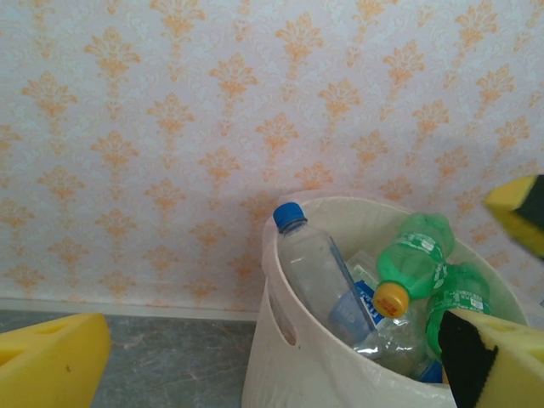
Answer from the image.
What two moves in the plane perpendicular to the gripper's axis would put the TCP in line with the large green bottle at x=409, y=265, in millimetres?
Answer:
right 135 mm / down 125 mm
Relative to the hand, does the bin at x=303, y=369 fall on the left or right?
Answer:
right
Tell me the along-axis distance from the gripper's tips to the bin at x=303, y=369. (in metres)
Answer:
approximately 0.130 m
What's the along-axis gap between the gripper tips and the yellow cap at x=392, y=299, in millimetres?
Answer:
approximately 163 mm
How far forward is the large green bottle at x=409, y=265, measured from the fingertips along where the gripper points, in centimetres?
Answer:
approximately 20.2 cm
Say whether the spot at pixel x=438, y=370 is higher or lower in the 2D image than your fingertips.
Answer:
lower
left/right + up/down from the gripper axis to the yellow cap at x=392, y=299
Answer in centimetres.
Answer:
right 10.7 cm / down 13.4 cm
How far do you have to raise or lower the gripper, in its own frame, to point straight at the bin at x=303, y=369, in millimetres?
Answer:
down 184 mm
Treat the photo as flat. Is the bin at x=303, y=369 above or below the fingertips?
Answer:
below
